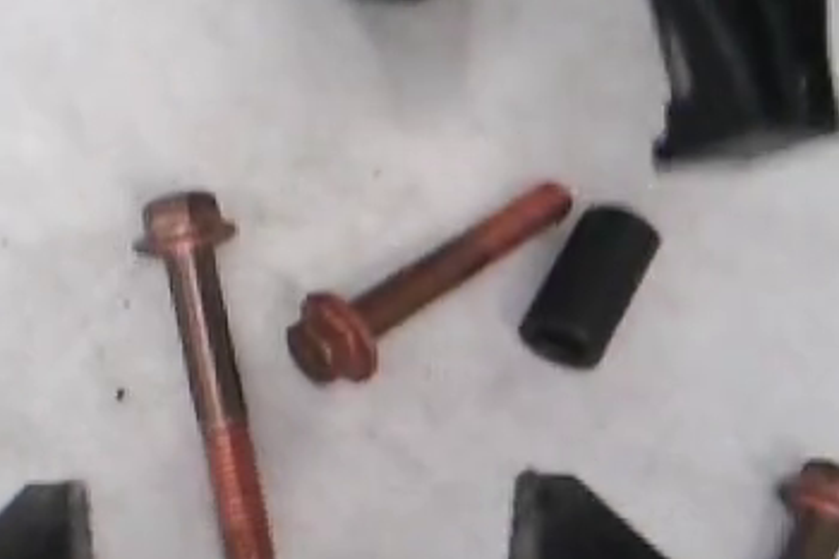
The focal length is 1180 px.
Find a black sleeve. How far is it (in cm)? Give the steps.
Position in the image: (588, 281)
Opposite edges: (550, 361), (628, 213)
Apparent size = sqrt((628 - 550)^2 + (361 - 213)^2) = 167 px
Real size: about 3.3 cm
Distance = focal length * real size / apparent size = 1180 * 3.3 / 167 = 23.3 cm
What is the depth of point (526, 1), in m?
0.26
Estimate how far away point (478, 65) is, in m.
0.25
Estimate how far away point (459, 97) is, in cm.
24.9
